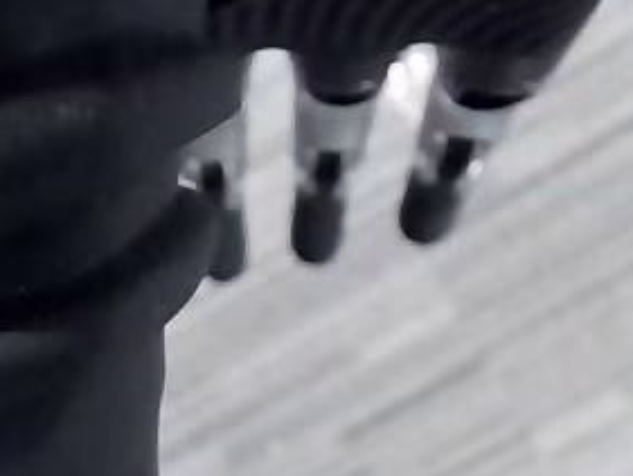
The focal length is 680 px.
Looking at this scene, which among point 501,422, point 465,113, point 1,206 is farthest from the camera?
point 501,422

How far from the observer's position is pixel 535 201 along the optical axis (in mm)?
628

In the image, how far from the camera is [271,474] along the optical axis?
57.5 centimetres

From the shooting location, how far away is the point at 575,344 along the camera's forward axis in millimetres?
581

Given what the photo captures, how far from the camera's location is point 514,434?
561mm

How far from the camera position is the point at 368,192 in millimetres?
651

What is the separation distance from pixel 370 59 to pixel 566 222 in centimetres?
56.0

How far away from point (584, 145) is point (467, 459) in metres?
0.299

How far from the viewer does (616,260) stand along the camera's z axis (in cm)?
60.1

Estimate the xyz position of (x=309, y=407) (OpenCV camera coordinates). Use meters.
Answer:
(-0.006, 0.150, 0.590)

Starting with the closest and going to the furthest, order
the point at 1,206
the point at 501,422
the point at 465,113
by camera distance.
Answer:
the point at 1,206, the point at 465,113, the point at 501,422

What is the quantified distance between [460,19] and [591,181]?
0.580 m

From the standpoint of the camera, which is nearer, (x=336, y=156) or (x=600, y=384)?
(x=336, y=156)

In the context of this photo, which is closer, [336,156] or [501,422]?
[336,156]

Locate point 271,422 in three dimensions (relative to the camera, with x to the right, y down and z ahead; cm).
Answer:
(-4.0, 16.5, 59.0)

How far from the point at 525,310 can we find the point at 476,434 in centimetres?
11.6

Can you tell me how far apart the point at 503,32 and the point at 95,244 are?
64 mm

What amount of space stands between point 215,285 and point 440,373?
22.4 cm

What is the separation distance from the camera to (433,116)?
143 millimetres

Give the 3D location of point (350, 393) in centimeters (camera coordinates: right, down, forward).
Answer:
(3.0, 13.7, 58.9)

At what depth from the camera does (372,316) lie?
61.0 centimetres

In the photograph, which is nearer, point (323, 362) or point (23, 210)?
point (23, 210)

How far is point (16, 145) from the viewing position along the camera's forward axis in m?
0.050
